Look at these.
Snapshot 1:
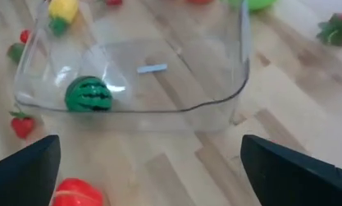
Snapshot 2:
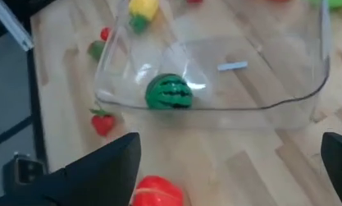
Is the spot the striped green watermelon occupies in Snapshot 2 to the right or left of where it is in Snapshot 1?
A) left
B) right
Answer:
B
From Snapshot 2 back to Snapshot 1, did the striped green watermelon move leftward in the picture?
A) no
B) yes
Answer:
B
